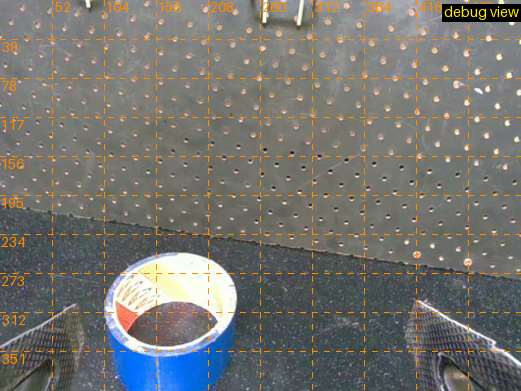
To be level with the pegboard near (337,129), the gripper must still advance 252 mm.
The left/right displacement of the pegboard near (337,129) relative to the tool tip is 80 mm to the right.
